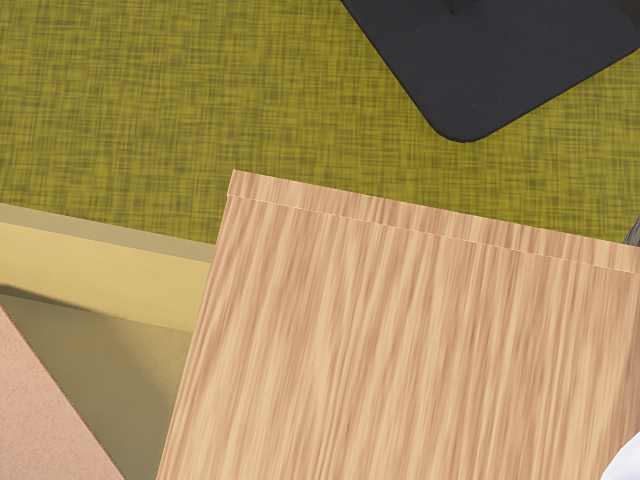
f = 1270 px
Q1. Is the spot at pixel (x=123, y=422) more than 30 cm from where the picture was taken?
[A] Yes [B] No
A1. A

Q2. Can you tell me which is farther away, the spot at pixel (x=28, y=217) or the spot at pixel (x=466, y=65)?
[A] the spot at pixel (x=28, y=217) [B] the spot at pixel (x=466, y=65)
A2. B

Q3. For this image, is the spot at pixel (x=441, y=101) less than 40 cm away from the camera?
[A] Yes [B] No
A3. B

